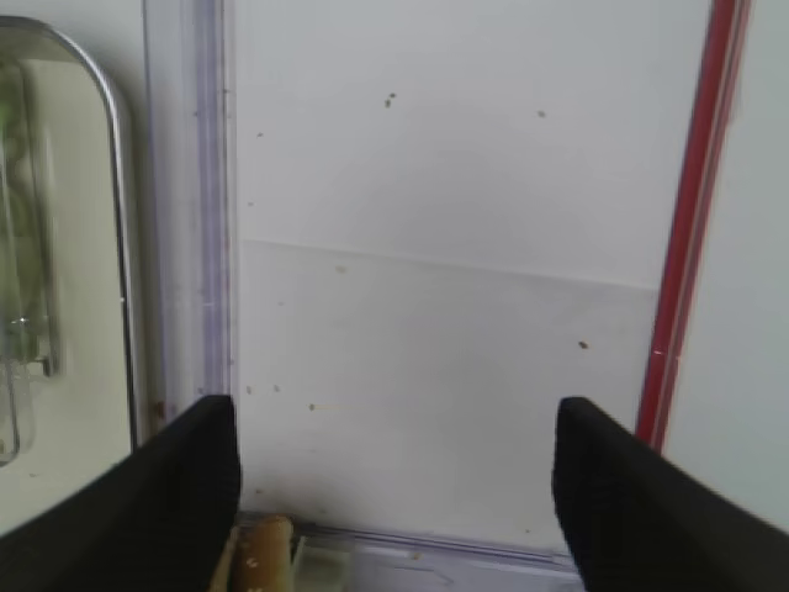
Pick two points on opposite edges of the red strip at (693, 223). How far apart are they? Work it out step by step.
Actual size ≈ 1.1 cm
Edges: (672, 220), (706, 226)
Size in pixels = √((706 - 672)² + (226 - 220)²) = 35 px
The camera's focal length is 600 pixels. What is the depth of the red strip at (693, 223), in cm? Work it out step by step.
Depth = focal length × actual size / size in pixels = 600 × 1.1 / 35 = 18.9 cm
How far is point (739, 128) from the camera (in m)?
0.194
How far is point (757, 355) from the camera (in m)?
0.213
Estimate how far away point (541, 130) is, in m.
0.200
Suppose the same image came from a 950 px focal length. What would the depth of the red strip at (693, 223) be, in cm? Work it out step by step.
Depth = focal length × actual size / size in pixels = 950 × 1.1 / 35 = 29.9 cm
